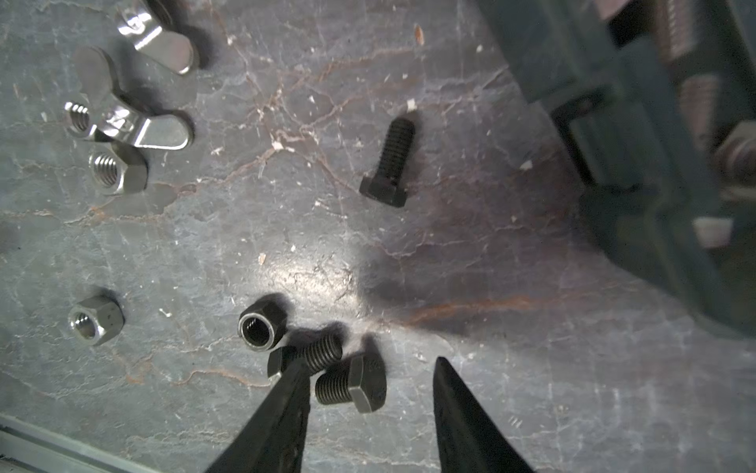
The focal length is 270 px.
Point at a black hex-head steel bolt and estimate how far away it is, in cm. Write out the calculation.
Pixel: (321, 353)
Edge pixels: (267, 368), (342, 348)
Size in the image = √((342 - 267)² + (368 - 348)²) = 78 px
True size ≈ 3.7 cm
Depth = focal length · true size / size in the image = 270 · 3.7 / 78 = 12.8 cm
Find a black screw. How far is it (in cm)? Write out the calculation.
Pixel: (379, 186)
Edge pixels: (380, 201), (406, 119)
Size in the image = √((406 - 380)² + (201 - 119)²) = 86 px
True size ≈ 3.2 cm
Depth = focal length · true size / size in the image = 270 · 3.2 / 86 = 10.0 cm
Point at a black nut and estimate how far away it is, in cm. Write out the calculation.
Pixel: (264, 317)
Edge pixels: (246, 309), (278, 341)
Size in the image = √((278 - 246)² + (341 - 309)²) = 45 px
True size ≈ 2.2 cm
Depth = focal length · true size / size in the image = 270 · 2.2 / 45 = 13.2 cm
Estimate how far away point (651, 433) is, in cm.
11.8
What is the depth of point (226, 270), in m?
0.144
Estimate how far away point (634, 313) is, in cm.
11.0
